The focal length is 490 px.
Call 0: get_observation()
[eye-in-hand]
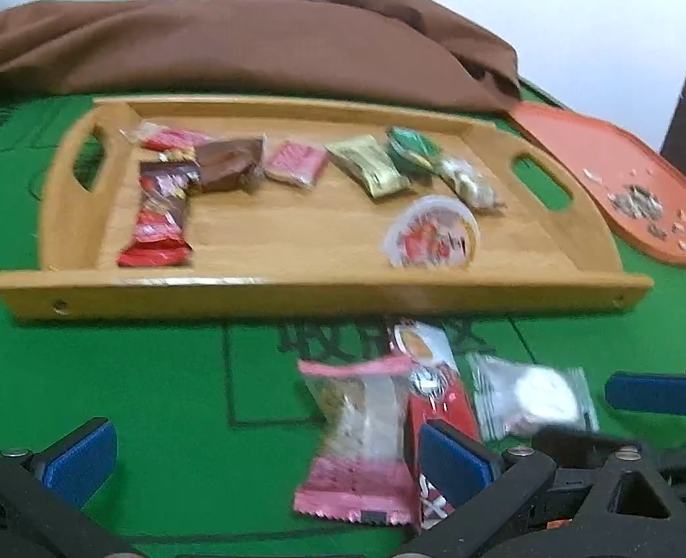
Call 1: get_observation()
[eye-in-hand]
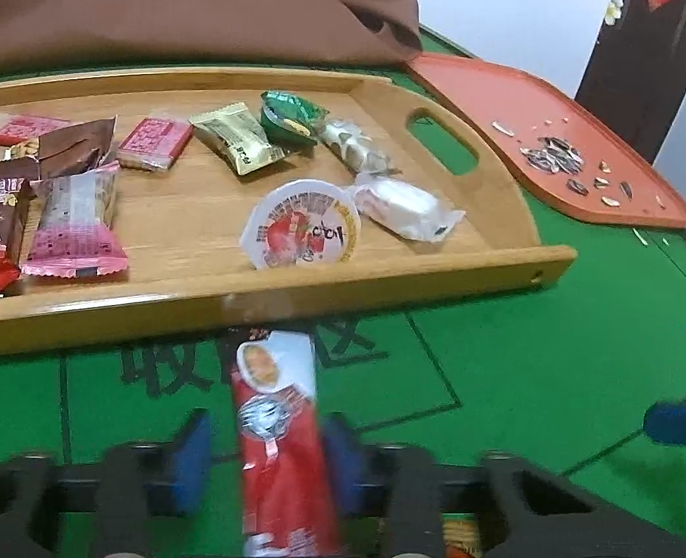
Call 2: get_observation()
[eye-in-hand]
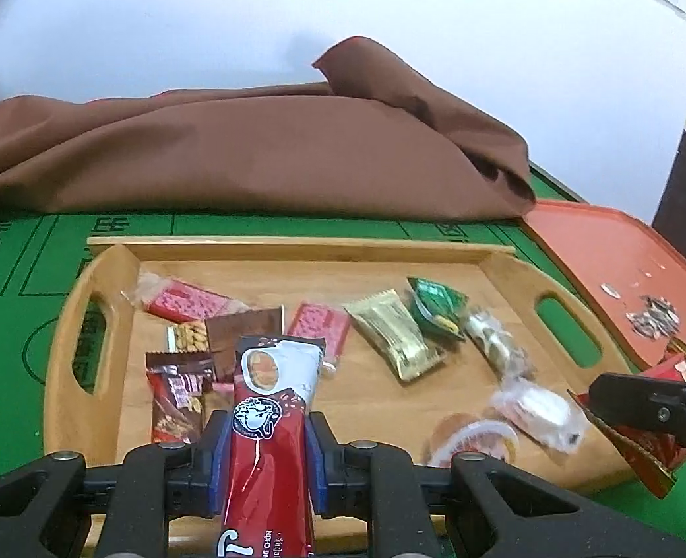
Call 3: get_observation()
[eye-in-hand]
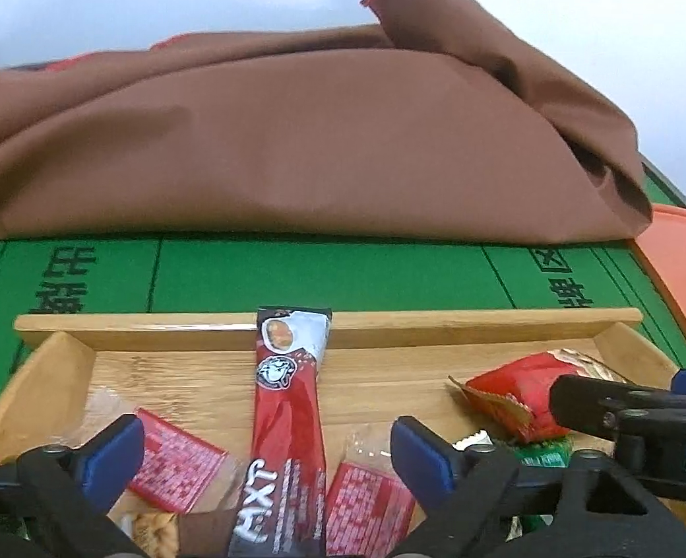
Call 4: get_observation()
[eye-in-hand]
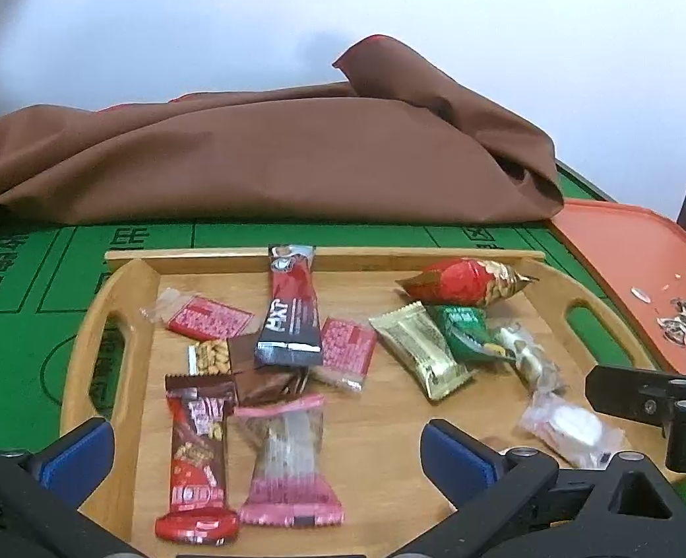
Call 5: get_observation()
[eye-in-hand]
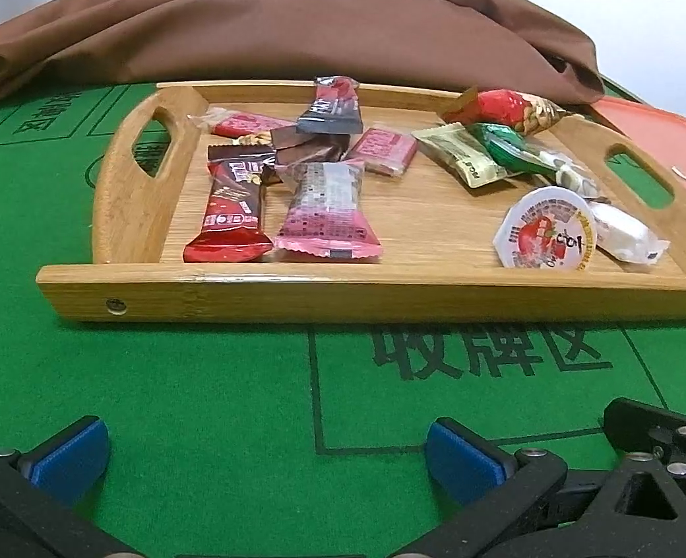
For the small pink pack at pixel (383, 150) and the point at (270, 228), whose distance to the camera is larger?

small pink pack at pixel (383, 150)

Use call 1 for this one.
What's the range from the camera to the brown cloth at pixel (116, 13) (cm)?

39.5

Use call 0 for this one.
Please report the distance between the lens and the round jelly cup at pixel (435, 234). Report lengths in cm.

24.8

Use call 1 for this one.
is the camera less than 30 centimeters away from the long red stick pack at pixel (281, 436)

Yep

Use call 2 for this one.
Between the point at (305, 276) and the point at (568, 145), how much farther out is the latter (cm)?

80.6

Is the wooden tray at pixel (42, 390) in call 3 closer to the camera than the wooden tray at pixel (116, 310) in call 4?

Yep

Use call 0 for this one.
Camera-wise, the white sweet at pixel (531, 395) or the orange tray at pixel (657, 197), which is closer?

white sweet

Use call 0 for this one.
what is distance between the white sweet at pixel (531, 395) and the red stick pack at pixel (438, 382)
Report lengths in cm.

4.3

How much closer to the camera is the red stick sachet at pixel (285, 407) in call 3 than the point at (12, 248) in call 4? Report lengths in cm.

19.8

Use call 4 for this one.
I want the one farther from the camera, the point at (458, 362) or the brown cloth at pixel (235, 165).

brown cloth at pixel (235, 165)

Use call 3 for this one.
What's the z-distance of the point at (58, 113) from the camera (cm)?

27.6

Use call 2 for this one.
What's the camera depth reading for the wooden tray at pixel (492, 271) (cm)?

43.6

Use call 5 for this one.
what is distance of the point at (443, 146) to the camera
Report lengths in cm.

31.0

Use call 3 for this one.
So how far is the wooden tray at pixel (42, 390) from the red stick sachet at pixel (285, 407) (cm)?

11.0

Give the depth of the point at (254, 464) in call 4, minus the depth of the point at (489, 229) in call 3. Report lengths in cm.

-14.9

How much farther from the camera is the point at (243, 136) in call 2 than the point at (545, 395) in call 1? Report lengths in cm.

26.5

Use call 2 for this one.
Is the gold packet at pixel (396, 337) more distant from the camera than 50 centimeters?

Nope

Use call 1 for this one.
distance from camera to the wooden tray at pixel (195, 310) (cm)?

18.5

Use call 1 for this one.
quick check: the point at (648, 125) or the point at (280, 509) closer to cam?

point at (280, 509)

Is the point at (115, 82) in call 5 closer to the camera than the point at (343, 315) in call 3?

Nope

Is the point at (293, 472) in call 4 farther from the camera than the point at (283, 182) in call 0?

Nope

